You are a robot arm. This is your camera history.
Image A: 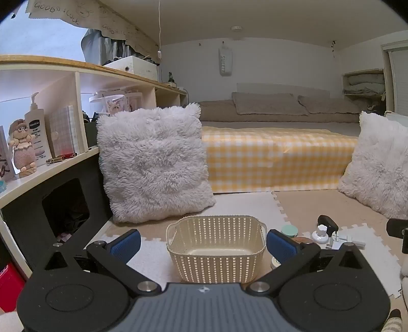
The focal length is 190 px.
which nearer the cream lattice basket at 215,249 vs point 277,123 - The cream lattice basket at 215,249
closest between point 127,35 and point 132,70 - Point 132,70
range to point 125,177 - 54 cm
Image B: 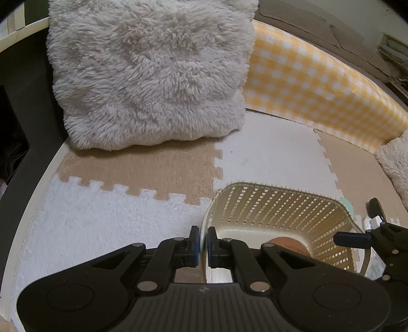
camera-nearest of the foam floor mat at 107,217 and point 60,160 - The foam floor mat at 107,217
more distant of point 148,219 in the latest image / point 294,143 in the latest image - Point 294,143 in the latest image
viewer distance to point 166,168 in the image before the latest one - 57 cm
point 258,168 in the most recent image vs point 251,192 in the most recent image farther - Point 258,168 in the most recent image
